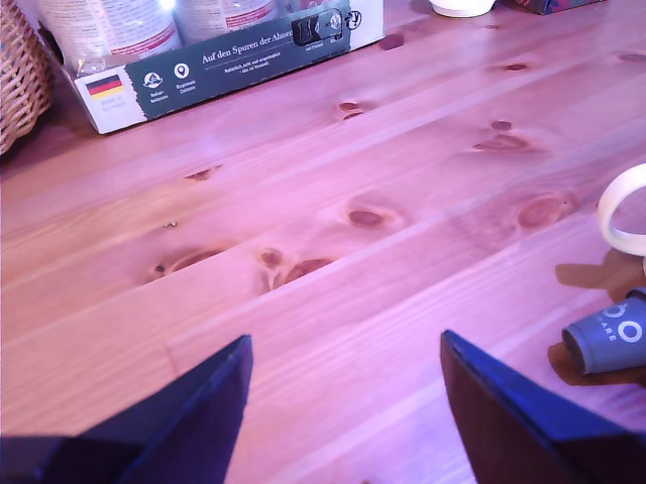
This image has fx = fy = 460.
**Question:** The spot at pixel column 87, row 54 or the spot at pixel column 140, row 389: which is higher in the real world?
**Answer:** The spot at pixel column 87, row 54

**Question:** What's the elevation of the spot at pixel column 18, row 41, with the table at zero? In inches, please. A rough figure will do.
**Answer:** 3 in

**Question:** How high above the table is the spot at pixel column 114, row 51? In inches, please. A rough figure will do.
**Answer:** 3 in

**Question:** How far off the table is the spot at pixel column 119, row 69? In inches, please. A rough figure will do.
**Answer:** 2 in

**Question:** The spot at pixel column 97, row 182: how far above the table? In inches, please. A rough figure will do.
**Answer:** 0 in

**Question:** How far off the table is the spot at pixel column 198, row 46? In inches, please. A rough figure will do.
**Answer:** 2 in

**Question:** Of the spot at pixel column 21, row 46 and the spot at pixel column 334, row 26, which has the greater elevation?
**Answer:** The spot at pixel column 21, row 46

